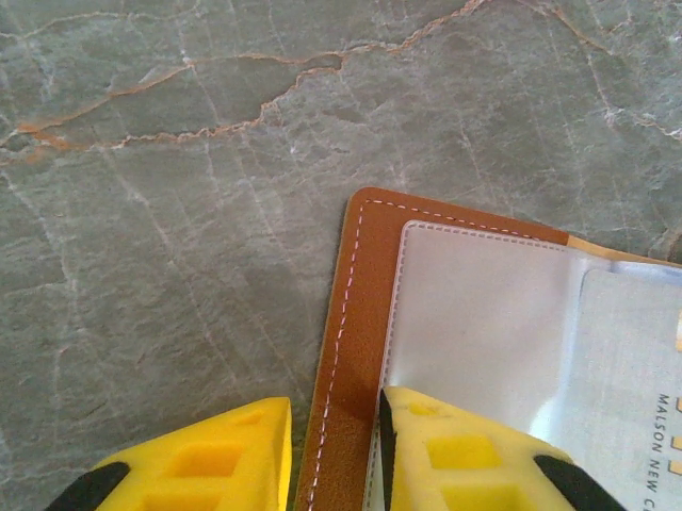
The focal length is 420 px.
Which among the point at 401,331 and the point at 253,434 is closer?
the point at 253,434

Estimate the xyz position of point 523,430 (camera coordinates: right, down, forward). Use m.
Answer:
(0.048, 0.044, 0.106)

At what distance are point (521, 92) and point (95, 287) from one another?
12.0 centimetres

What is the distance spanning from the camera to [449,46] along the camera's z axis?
4.47 inches

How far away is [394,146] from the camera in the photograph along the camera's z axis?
10.7 cm

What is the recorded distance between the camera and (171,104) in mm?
94

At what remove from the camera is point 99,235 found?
8.8 centimetres

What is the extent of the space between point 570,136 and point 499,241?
0.041 meters

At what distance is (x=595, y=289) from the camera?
11.4cm

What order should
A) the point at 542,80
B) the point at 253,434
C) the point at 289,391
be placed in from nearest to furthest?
the point at 253,434 < the point at 289,391 < the point at 542,80

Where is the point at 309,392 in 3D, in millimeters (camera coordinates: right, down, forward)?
(-6, 31, 96)

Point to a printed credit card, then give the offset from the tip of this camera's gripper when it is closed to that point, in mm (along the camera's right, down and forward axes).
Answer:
[639, 405], offset (80, 5, 17)

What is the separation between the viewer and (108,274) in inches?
3.46

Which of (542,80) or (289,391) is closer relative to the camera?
(289,391)

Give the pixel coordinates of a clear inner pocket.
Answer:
[480, 319]

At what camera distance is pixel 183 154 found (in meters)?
0.094

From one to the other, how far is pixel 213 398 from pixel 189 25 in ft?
0.280

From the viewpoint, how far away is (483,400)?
0.104 meters

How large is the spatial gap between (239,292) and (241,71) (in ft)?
0.171
